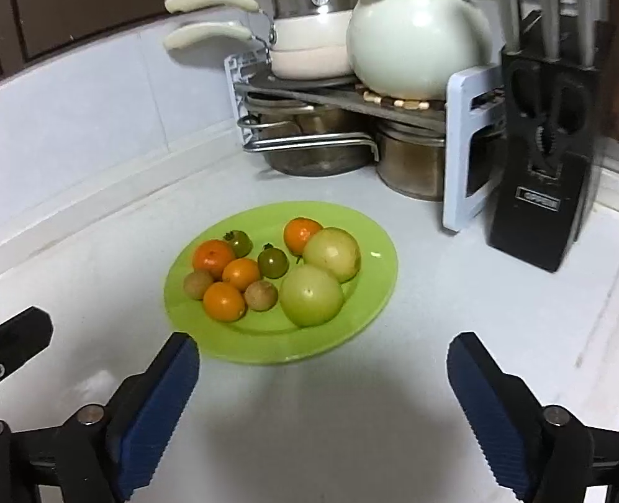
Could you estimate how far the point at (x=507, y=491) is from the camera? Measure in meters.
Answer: 0.179
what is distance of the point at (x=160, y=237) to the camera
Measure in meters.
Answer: 0.459
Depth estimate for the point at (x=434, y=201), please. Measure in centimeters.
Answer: 44.2
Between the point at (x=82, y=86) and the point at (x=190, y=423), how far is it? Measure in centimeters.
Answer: 46.0
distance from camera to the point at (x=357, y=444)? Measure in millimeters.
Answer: 228
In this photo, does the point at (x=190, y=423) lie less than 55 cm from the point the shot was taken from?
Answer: yes
